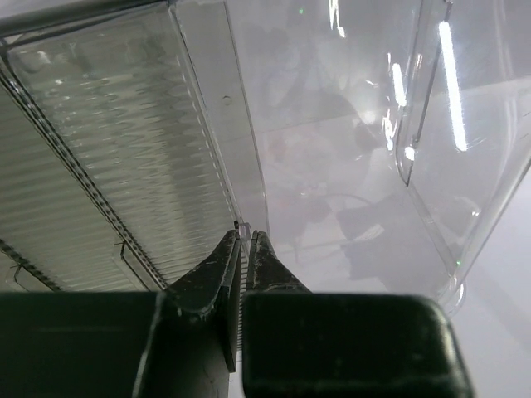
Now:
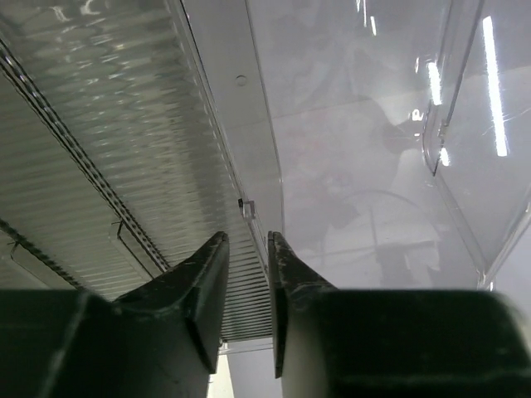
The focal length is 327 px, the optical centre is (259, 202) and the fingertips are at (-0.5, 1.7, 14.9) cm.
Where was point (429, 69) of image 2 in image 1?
[395, 70]
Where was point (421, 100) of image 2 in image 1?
[389, 107]
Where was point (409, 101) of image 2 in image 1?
[379, 108]
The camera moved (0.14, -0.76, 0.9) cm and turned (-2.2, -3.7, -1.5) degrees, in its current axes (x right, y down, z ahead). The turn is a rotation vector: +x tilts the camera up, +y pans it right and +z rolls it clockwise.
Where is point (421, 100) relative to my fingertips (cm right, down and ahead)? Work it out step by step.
Match in image 1: (389, 107)
Lens distortion: small
Corrected for the turn = (389, 107) rotated by (2.2, 3.7, 1.5) degrees = (419, 94)
Disparity in y = 94 - 100 = -6 px, too small to triangulate
Depth by eye ~ 29.9 cm
Right of the camera ~ 15.0 cm
Down from the camera ~ -9.4 cm
From the fingertips = (right, down, depth) - fingertips = (15.0, -9.4, 29.9) - (-0.5, 1.7, 14.9) = (15.5, -11.1, 15.0) cm
Would the fingertips close on that exact spot? no
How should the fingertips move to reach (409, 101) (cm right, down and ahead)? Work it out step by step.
Match in image 1: (379, 108)
Lens distortion: small
Corrected for the turn = (379, 108) rotated by (2.2, 3.7, 1.5) degrees = (408, 95)
Disparity in y = 95 - 101 = -6 px, too small to triangulate
Depth by eye ~ 30.1 cm
Right of the camera ~ 14.0 cm
Down from the camera ~ -9.4 cm
From the fingertips = (right, down, depth) - fingertips = (14.0, -9.4, 30.1) - (-0.5, 1.7, 14.9) = (14.5, -11.1, 15.2) cm
Would the fingertips close on that exact spot? no
